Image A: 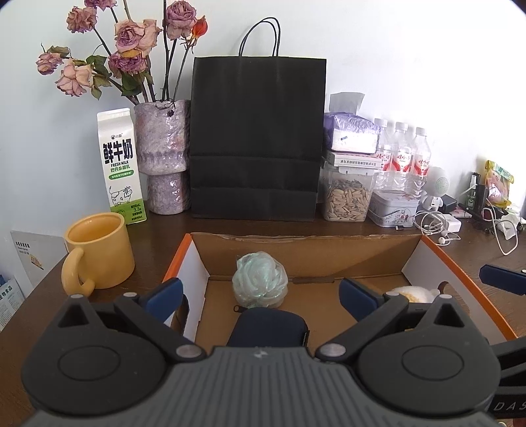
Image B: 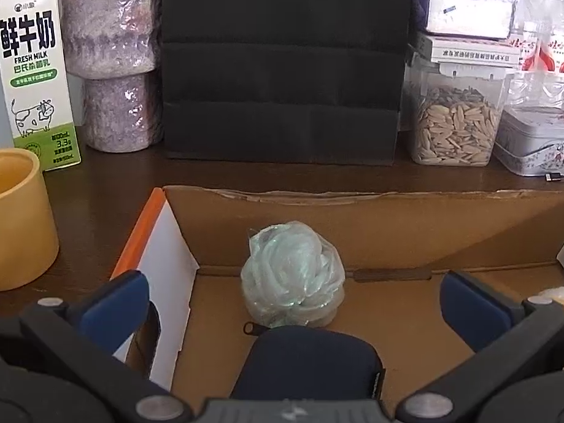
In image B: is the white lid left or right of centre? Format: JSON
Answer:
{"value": "right"}
